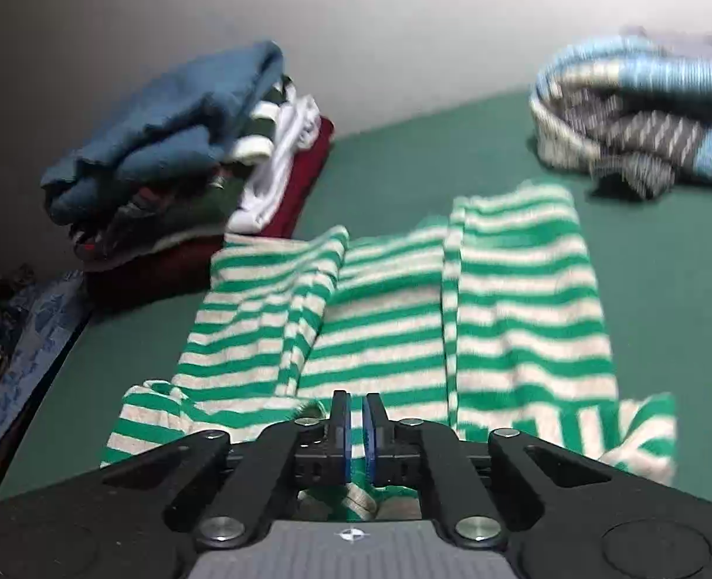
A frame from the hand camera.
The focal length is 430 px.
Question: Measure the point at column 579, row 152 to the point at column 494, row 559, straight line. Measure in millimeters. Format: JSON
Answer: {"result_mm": 279}

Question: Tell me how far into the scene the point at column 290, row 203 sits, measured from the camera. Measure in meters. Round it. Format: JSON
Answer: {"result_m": 0.37}

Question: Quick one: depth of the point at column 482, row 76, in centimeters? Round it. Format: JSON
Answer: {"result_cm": 40}

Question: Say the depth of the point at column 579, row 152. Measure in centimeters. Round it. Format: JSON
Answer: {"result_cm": 26}

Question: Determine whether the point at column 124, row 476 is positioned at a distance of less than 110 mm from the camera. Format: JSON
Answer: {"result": true}

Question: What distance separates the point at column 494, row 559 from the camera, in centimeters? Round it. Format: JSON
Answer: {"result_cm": 5}

